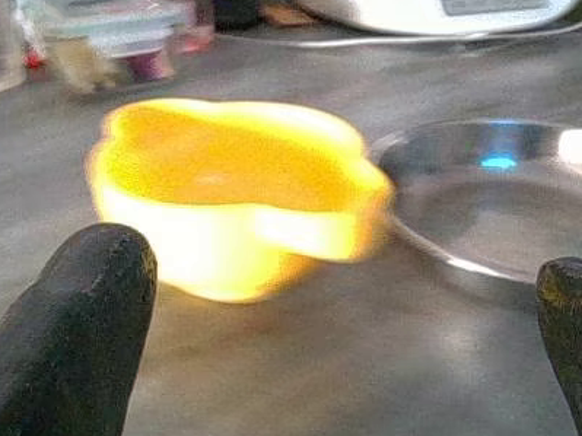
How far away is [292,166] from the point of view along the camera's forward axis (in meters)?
0.26

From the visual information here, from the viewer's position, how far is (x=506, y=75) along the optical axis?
52.2cm

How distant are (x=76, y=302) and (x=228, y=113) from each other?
21.7 cm

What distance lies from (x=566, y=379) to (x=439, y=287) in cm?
15.8

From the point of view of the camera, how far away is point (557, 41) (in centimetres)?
62.4

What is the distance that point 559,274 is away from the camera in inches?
3.64

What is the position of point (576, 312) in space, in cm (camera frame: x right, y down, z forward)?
(4.3, 1.4, 8.7)

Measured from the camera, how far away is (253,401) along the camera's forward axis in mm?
195

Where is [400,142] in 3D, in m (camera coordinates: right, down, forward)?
(0.059, -0.041, 0.318)

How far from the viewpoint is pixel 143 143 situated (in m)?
0.26

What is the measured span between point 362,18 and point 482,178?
0.32 metres

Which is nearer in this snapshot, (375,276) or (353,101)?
(375,276)

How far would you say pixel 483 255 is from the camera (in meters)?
0.26

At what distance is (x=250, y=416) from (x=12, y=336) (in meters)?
0.14

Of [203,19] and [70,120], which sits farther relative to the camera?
[203,19]

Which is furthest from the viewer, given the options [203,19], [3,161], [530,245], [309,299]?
[203,19]

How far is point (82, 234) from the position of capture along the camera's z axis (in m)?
0.09
